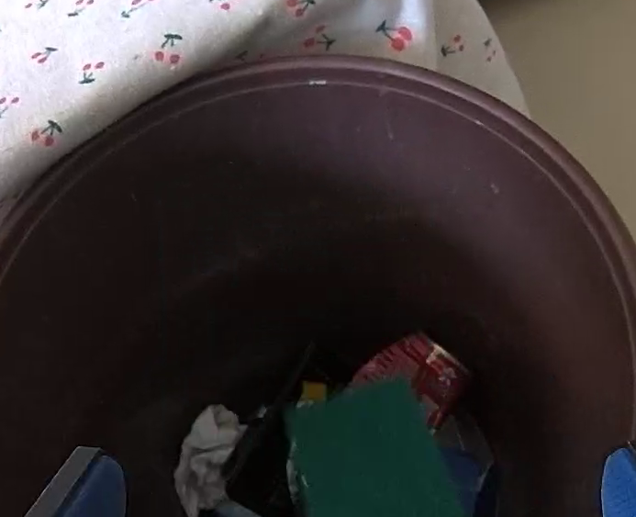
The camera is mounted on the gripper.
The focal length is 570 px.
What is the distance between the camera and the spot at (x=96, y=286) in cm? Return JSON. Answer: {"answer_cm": 30.1}
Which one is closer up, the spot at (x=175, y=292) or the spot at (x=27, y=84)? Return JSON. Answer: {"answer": "spot at (x=27, y=84)"}
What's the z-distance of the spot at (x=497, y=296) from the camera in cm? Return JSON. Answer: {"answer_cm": 32.1}
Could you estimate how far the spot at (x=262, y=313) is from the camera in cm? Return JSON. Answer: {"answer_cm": 40.4}
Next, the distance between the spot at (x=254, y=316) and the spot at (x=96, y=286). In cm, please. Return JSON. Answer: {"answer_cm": 12.3}
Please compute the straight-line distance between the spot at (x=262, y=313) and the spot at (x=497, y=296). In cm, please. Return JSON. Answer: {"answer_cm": 14.9}
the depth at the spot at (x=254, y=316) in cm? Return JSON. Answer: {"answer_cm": 40.3}
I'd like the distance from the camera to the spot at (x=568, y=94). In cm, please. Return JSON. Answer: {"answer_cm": 57.5}
